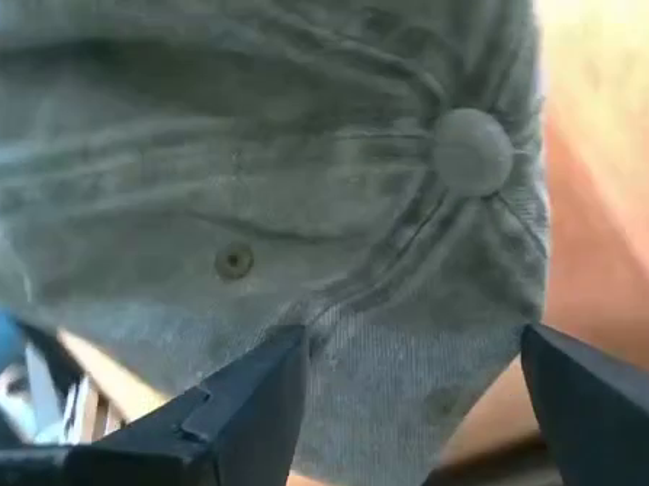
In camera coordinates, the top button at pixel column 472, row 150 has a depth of 3.8 in.
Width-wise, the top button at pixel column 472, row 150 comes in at 0.6 in.
